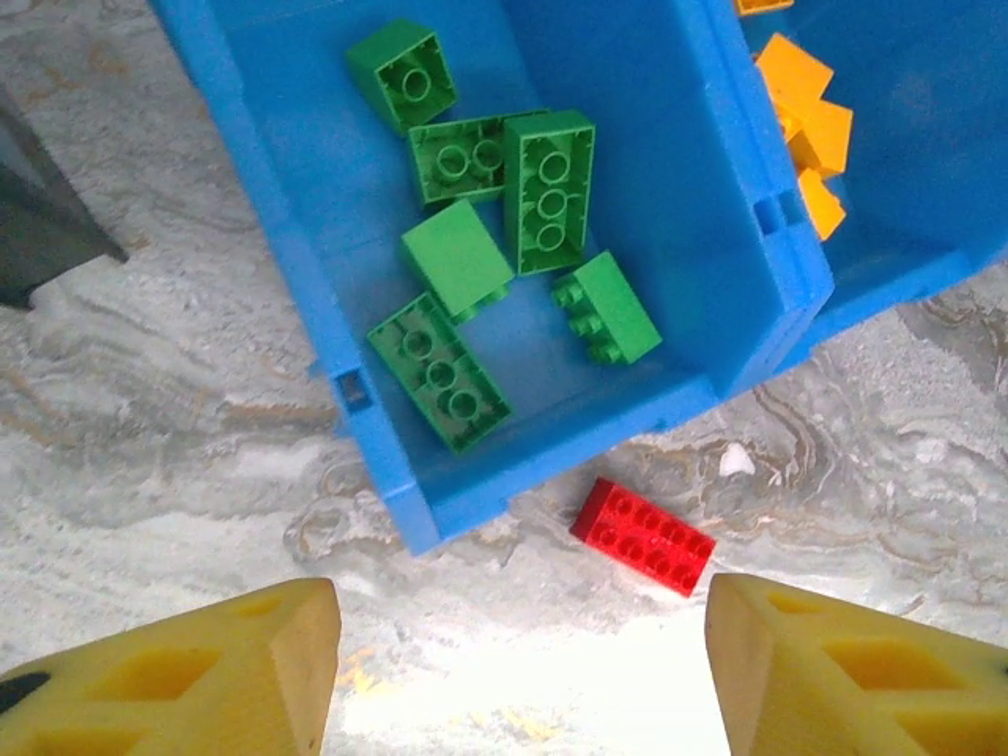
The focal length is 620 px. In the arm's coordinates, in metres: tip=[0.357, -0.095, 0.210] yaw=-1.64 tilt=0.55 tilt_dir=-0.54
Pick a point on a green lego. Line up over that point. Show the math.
Green lego: pixel (400, 74)
Spot straight below the gripper: (432, 507)
Gap right in the image ≈ -0.005 m
Gap up in the image ≈ 0.169 m
Image right, in the arm's axes = (cos(yaw), sin(yaw)) = (cos(-1.64), sin(-1.64)) = (-0.069, -0.998)
Image up, in the arm's axes = (-sin(yaw), cos(yaw)) = (0.998, -0.069)
Move = gap right × image right + gap up × image up = -0.005 × (-0.069, -0.998) + 0.169 × (0.998, -0.069) = (0.169, -0.007) m
Target = tip + move = (0.357, -0.095) + (0.169, -0.007) = (0.526, -0.102) m
Length of the move = √(0.169² + (-0.007)²) = 0.169 m
Lined up to begin with (within 0.02 m)? 0.169 ≥ 0.02, so no
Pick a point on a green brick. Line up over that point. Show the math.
Green brick: pixel (607, 315)
Spot straight below the gripper: (432, 507)
Gap right in the image ≈ 0.083 m
Gap up in the image ≈ 0.070 m
Image right, in the arm's axes = (cos(yaw), sin(yaw)) = (cos(-1.64), sin(-1.64)) = (-0.069, -0.998)
Image up, in the arm's axes = (-sin(yaw), cos(yaw)) = (0.998, -0.069)
Move = gap right × image right + gap up × image up = 0.083 × (-0.069, -0.998) + 0.070 × (0.998, -0.069) = (0.064, -0.088) m
Target = tip + move = (0.357, -0.095) + (0.064, -0.088) = (0.421, -0.183) m
Length of the move = √(0.064² + (-0.088)²) = 0.109 m
Lined up to begin with (within 0.02 m)? 0.109 ≥ 0.02, so no
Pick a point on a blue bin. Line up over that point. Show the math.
Blue bin: pixel (698, 211)
Spot straight below the gripper: (432, 507)
Gap right in the image ≈ 0.097 m
Gap up in the image ≈ 0.101 m
Image right, in the arm's axes = (cos(yaw), sin(yaw)) = (cos(-1.64), sin(-1.64)) = (-0.069, -0.998)
Image up, in the arm's axes = (-sin(yaw), cos(yaw)) = (0.998, -0.069)
Move = gap right × image right + gap up × image up = 0.097 × (-0.069, -0.998) + 0.101 × (0.998, -0.069) = (0.094, -0.104) m
Target = tip + move = (0.357, -0.095) + (0.094, -0.104) = (0.451, -0.199) m
Length of the move = √(0.094² + (-0.104)²) = 0.140 m
Lined up to begin with (within 0.02 m)? 0.140 ≥ 0.02, so no
